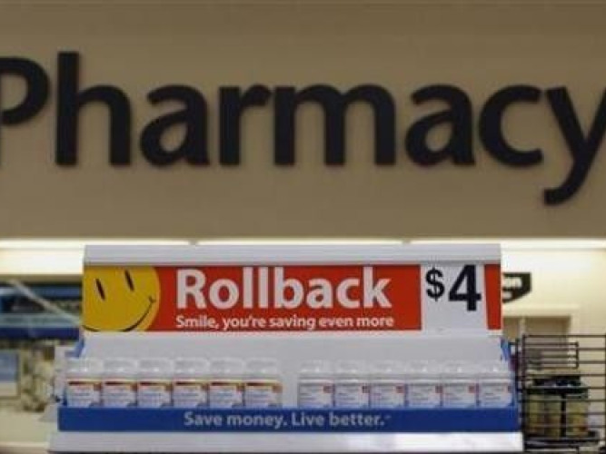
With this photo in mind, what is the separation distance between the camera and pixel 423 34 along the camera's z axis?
413 inches

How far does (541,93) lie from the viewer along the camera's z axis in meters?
10.4

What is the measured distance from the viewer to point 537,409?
380cm

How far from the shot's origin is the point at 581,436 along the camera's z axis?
3762mm

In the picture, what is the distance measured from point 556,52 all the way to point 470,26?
0.74 meters

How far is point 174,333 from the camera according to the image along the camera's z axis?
12.6 ft

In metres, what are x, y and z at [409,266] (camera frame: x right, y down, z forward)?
(0.32, 0.12, 3.85)

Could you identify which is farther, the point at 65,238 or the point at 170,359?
the point at 65,238

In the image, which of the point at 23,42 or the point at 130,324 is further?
the point at 23,42

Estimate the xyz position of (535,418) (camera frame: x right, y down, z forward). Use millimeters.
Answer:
(689, 567, 3804)

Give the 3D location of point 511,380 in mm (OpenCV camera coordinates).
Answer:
(588, 433, 3610)

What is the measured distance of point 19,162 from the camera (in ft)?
34.2

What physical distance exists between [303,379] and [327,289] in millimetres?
365

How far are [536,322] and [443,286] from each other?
7233 millimetres

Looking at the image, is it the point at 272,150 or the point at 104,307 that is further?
the point at 272,150

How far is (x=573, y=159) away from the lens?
33.7 feet

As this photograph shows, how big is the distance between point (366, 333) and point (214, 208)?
6578mm

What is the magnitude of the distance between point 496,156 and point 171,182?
104 inches

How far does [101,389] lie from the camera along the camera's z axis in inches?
142

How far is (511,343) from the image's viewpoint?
13.0 ft

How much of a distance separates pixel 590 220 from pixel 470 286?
22.0 ft
